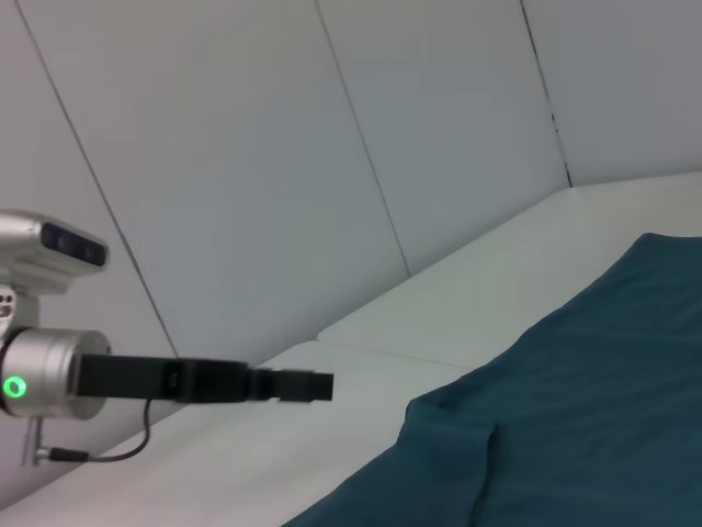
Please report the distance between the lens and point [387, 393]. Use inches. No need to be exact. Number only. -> 26
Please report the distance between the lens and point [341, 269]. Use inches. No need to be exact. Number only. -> 40
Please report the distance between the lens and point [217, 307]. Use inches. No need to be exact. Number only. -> 36
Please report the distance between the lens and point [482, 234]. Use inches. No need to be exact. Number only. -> 46
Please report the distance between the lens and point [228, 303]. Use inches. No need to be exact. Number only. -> 36
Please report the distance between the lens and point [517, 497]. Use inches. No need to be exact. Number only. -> 17
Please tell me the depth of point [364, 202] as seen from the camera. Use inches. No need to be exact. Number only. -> 41
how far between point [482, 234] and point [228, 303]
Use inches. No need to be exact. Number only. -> 19
